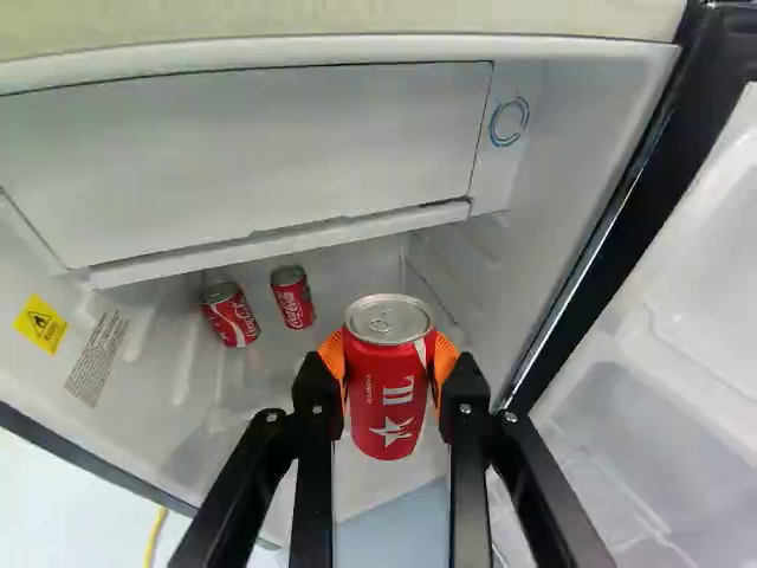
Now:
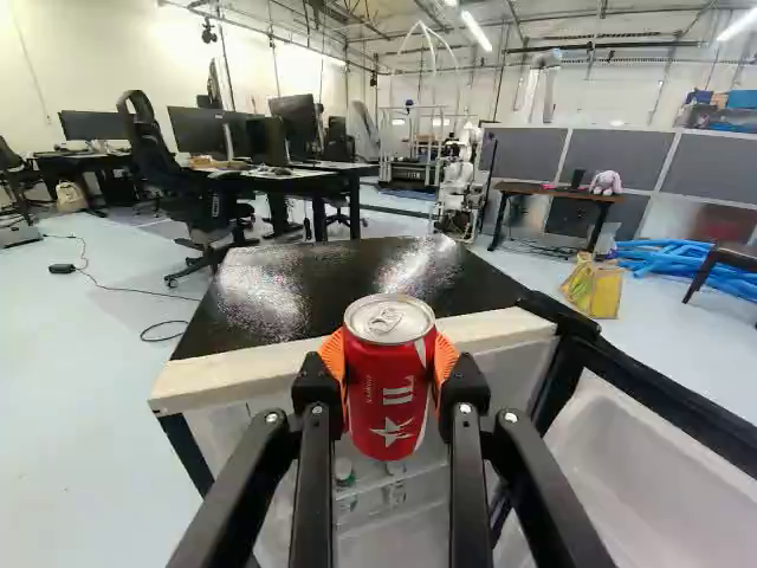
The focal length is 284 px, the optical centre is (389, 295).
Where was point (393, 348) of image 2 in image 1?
moved
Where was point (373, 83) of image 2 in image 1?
out of view
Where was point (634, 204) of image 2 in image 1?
hidden
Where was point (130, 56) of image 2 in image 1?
out of view
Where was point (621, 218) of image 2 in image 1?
hidden
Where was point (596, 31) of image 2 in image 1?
out of view
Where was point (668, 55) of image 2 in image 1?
out of view
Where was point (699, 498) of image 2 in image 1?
out of view
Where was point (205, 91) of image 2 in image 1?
out of view
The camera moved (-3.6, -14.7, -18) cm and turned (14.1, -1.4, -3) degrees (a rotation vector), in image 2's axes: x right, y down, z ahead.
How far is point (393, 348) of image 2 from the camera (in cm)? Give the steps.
In image 1: it moved, so can't triangulate
Estimated depth ≈ 15.3 cm
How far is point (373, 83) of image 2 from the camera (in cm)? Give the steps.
In image 1: out of view, so can't triangulate
Estimated depth ≈ 638.2 cm
